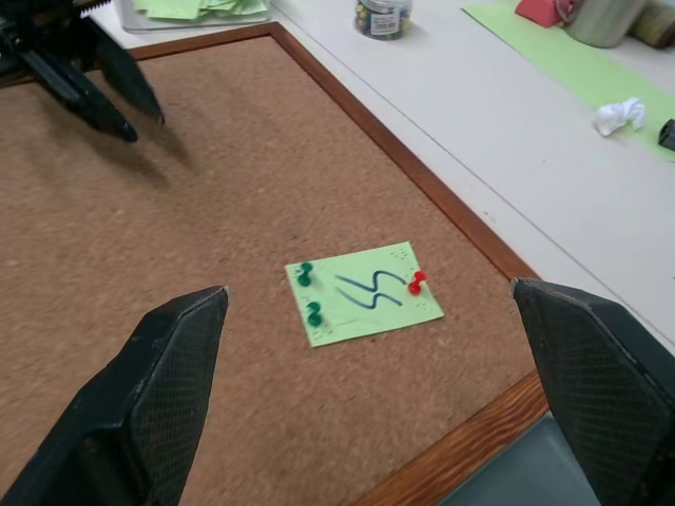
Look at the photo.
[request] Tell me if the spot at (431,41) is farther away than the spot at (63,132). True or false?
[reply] True
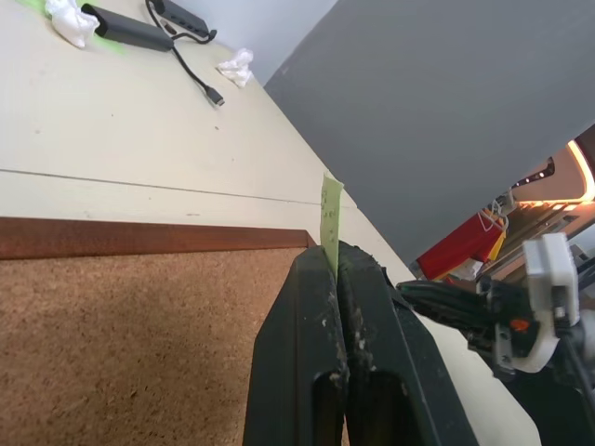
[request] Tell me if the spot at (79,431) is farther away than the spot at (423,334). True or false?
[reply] True
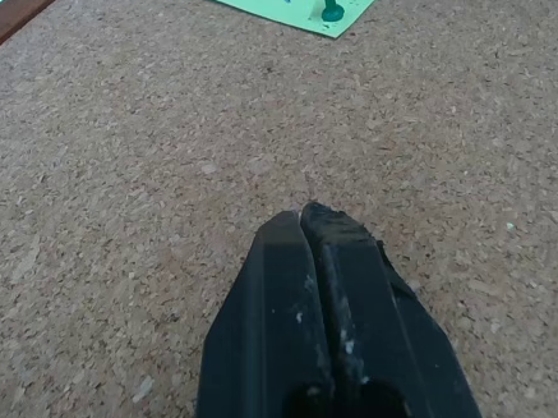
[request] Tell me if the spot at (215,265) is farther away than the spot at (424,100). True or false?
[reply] False
